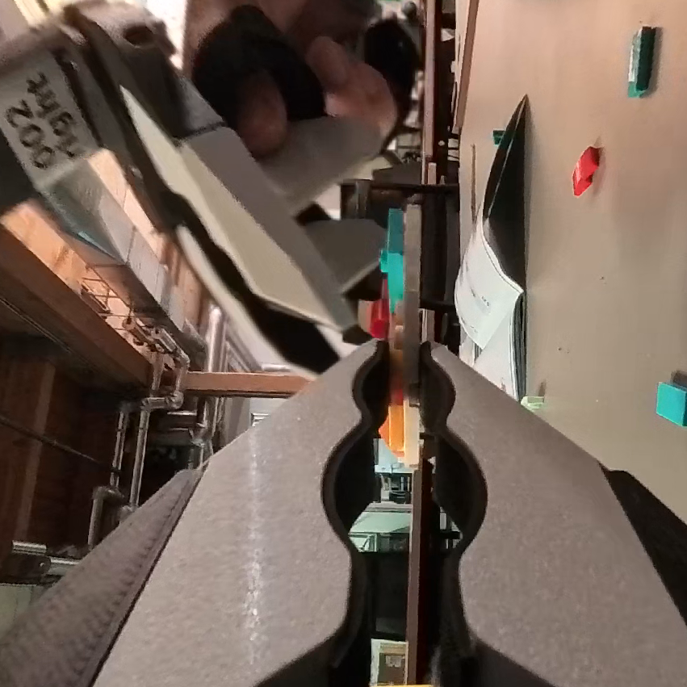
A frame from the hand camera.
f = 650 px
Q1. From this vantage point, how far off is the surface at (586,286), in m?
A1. 0.230m

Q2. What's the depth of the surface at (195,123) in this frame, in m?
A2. 0.183m

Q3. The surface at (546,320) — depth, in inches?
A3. 11.5in

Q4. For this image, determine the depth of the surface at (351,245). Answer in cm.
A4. 23.1cm

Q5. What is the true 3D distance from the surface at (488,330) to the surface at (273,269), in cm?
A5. 32.0cm

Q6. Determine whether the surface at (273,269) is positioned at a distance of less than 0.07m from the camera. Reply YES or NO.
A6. NO

